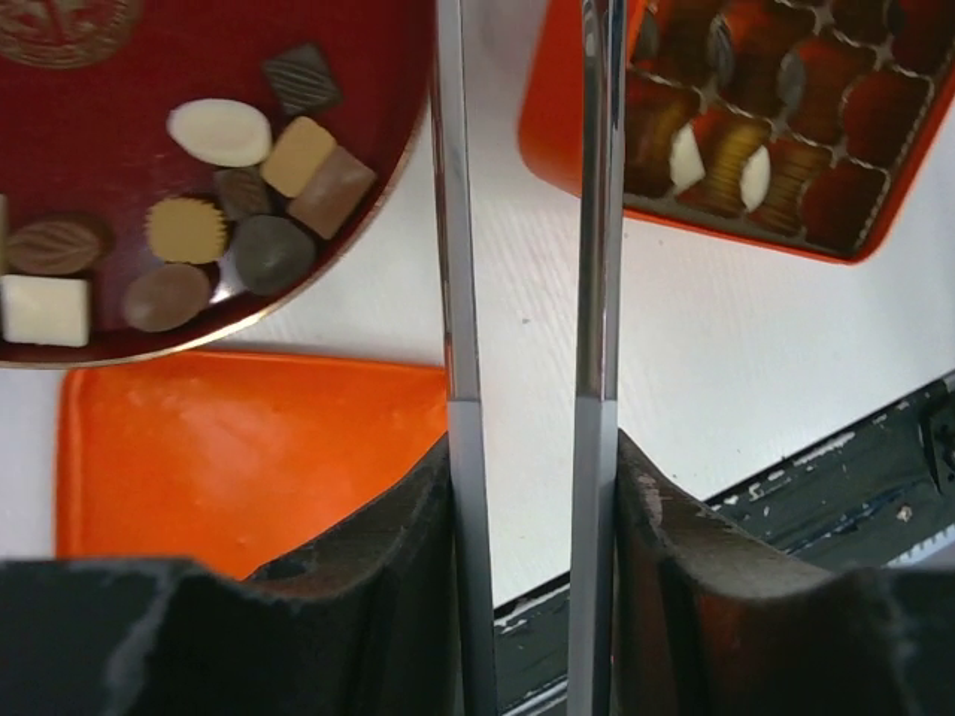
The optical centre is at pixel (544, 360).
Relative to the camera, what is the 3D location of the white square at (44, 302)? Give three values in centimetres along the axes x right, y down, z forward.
(-20.0, -2.3, 25.5)
